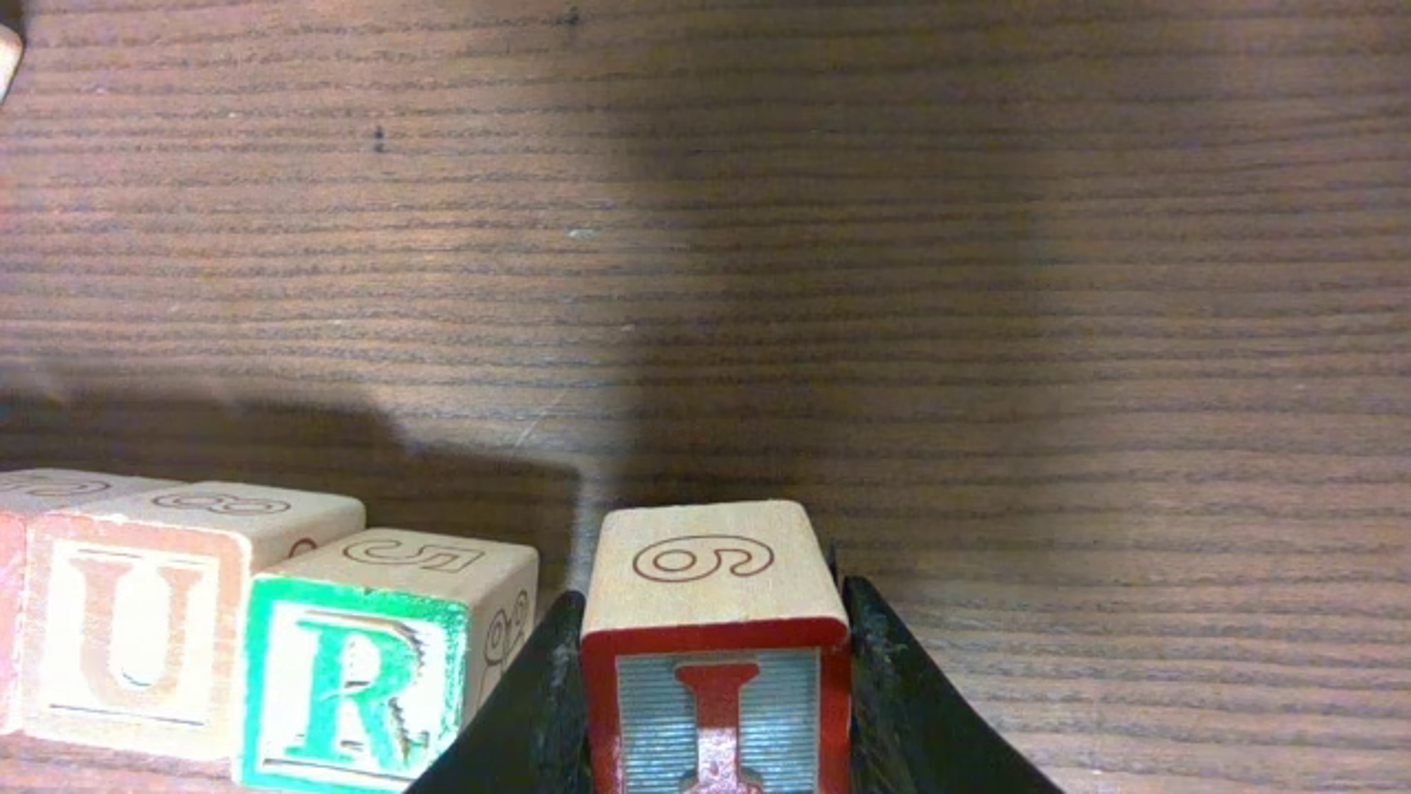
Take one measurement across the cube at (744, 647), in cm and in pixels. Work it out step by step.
True span ≈ 2.9 cm
Edge pixels: (583, 647), (847, 647)
Span in the image = 847 - 583 = 264 px
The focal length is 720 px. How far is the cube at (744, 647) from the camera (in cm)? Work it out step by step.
Depth = focal length · true span / span in the image = 720 · 2.9 / 264 = 7.9 cm
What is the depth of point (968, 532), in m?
0.12
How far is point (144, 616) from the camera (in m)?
0.09
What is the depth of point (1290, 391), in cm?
11.2
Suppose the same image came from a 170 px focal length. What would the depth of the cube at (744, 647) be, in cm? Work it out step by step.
Depth = focal length · true span / span in the image = 170 · 2.9 / 264 = 1.9 cm
